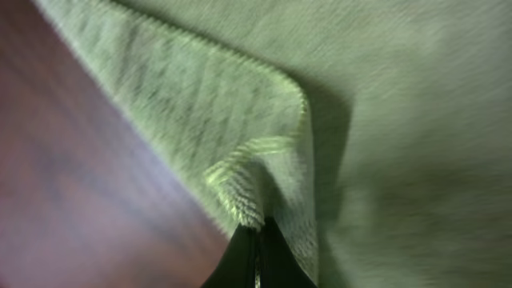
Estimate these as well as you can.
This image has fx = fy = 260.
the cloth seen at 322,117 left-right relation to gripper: right
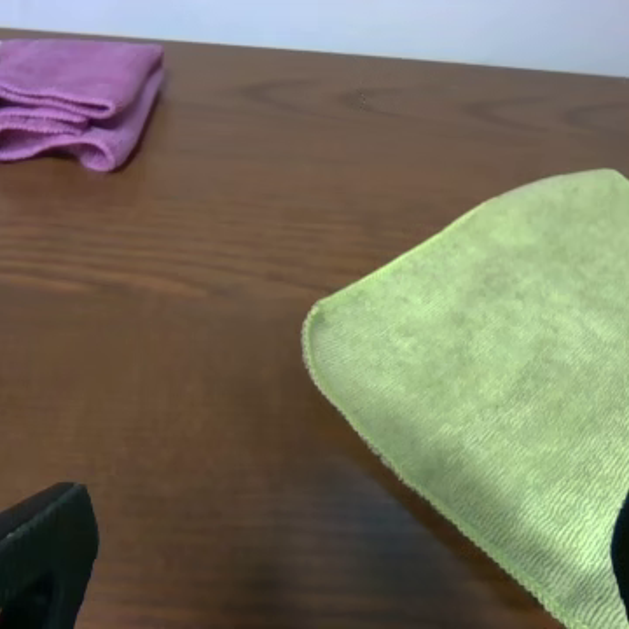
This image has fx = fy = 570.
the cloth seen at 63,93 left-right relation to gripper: left
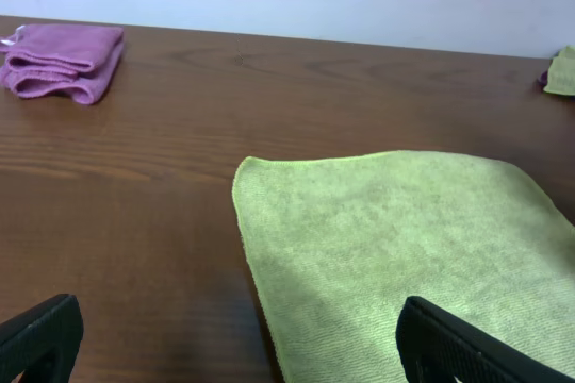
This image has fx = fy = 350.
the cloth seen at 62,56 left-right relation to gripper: left
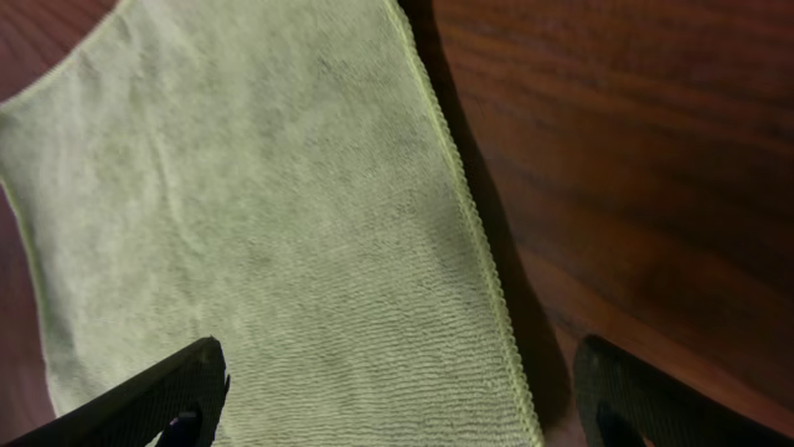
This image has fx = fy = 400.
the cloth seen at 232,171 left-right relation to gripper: left
